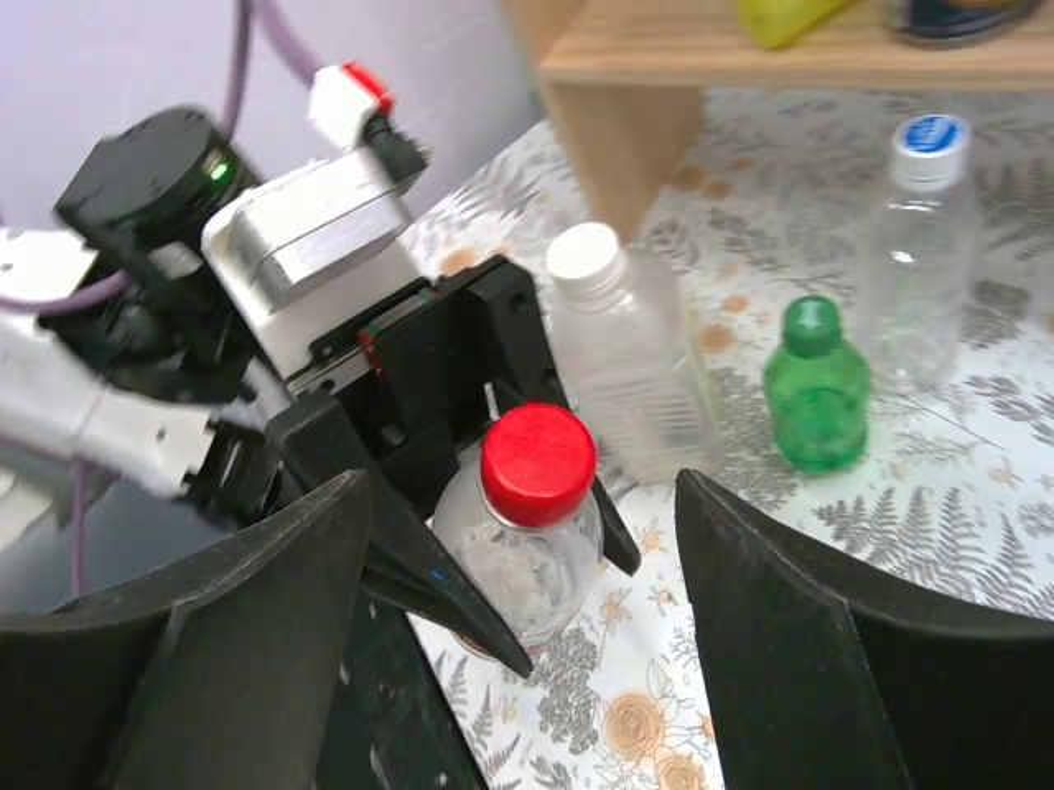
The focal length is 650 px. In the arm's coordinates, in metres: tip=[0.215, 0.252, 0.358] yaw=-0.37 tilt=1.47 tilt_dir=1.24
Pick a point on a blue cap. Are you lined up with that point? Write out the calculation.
Blue cap: at (931, 135)
Going straight down, the gripper lands at: (739, 709)
Gap right in the image ≈ 0.160 m
Gap up in the image ≈ 0.214 m
Image right, in the arm's axes = (cos(yaw), sin(yaw)) = (cos(-0.37), sin(-0.37)) = (0.932, -0.362)
Image up, in the arm's axes = (-sin(yaw), cos(yaw)) = (0.362, 0.932)
Move = gap right · image right + gap up · image up = 0.160 · (0.932, -0.362) + 0.214 · (0.362, 0.932) = (0.227, 0.142) m
Goal = tip + move = (0.215, 0.252) + (0.227, 0.142) = (0.442, 0.394) m
Length of the move = √(0.227² + 0.142²) = 0.268 m
Lined up (within 0.02 m)? 0.268 ≥ 0.02, so no
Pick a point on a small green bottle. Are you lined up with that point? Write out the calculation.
Small green bottle: at (819, 385)
Going straight down, the gripper lands at: (739, 709)
Gap right in the image ≈ 0.088 m
Gap up in the image ≈ 0.149 m
Image right, in the arm's axes = (cos(yaw), sin(yaw)) = (cos(-0.37), sin(-0.37)) = (0.932, -0.362)
Image up, in the arm's axes = (-sin(yaw), cos(yaw)) = (0.362, 0.932)
Move = gap right · image right + gap up · image up = 0.088 · (0.932, -0.362) + 0.149 · (0.362, 0.932) = (0.136, 0.107) m
Goal = tip + move = (0.215, 0.252) + (0.136, 0.107) = (0.351, 0.359) m
Length of the move = √(0.136² + 0.107²) = 0.173 m
Lined up (within 0.02 m)? 0.173 ≥ 0.02, so no
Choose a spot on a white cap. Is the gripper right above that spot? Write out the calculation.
White cap: at (585, 259)
Going straight down, the gripper lands at: (739, 709)
Gap right in the image ≈ -0.014 m
Gap up in the image ≈ 0.185 m
Image right, in the arm's axes = (cos(yaw), sin(yaw)) = (cos(-0.37), sin(-0.37)) = (0.932, -0.362)
Image up, in the arm's axes = (-sin(yaw), cos(yaw)) = (0.362, 0.932)
Move = gap right · image right + gap up · image up = -0.014 · (0.932, -0.362) + 0.185 · (0.362, 0.932) = (0.054, 0.177) m
Goal = tip + move = (0.215, 0.252) + (0.054, 0.177) = (0.269, 0.429) m
Length of the move = √(0.054² + 0.177²) = 0.185 m
Lined up (within 0.02 m)? 0.185 ≥ 0.02, so no
